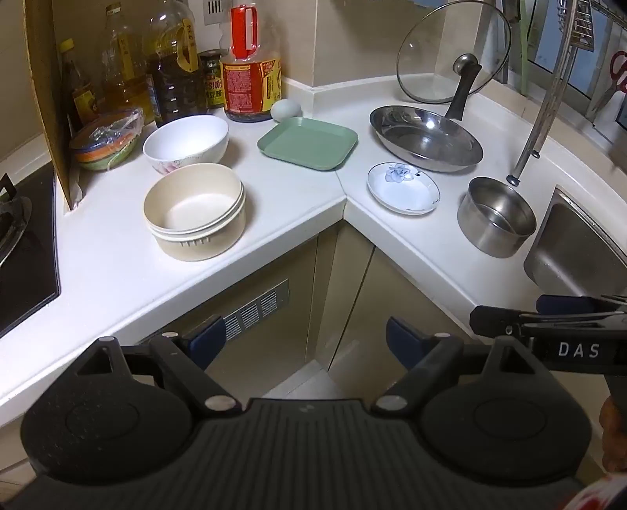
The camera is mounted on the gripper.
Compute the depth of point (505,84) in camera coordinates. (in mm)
about 547 mm

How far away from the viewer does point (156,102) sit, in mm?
about 438 mm

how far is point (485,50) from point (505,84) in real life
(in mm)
about 131 mm

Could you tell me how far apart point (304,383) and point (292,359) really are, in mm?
about 241 mm

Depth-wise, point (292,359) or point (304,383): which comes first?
point (292,359)

